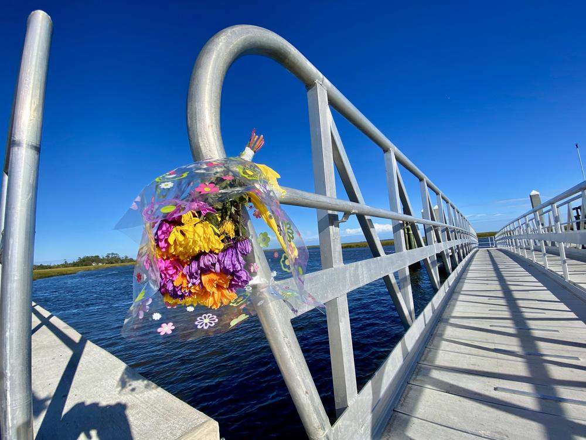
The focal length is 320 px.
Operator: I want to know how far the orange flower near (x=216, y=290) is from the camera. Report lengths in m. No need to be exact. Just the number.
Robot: 0.65
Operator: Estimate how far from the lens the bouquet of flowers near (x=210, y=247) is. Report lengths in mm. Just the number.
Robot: 609
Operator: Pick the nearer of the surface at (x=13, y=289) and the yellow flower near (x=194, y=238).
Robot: surface at (x=13, y=289)
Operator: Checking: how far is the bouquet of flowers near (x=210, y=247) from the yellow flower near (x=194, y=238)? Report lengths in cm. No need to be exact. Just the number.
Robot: 3
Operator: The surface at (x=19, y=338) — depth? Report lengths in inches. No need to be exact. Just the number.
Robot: 18
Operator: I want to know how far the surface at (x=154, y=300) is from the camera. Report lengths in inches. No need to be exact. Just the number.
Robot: 26
